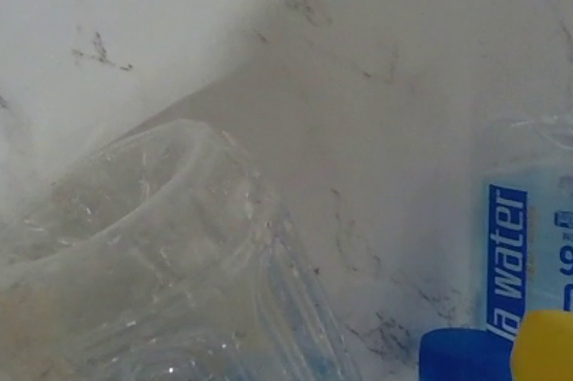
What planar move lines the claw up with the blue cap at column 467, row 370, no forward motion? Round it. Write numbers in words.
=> Right: seven centimetres, down: seven centimetres
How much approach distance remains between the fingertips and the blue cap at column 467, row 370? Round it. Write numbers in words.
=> Five centimetres
